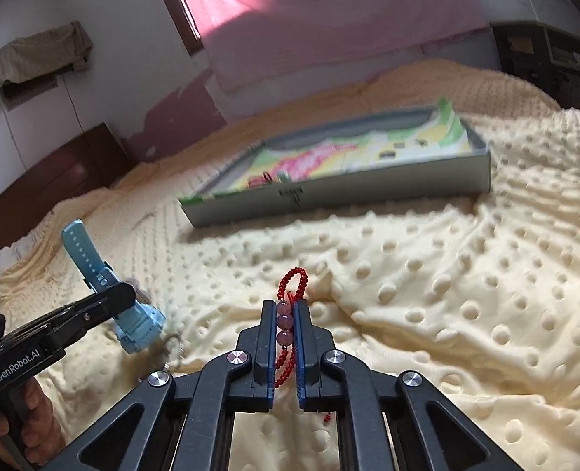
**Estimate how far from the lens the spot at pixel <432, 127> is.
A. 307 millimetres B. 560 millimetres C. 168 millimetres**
A. 307 millimetres

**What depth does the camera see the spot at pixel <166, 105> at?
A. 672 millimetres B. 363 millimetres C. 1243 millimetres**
C. 1243 millimetres

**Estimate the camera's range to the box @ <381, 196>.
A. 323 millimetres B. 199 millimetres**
B. 199 millimetres

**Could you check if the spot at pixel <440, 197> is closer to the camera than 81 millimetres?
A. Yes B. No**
B. No

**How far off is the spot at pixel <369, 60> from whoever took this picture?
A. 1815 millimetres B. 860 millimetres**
B. 860 millimetres

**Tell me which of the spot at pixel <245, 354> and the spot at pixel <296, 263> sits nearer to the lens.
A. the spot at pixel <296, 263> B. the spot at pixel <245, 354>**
B. the spot at pixel <245, 354>

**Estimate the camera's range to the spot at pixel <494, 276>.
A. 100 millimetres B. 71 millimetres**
A. 100 millimetres

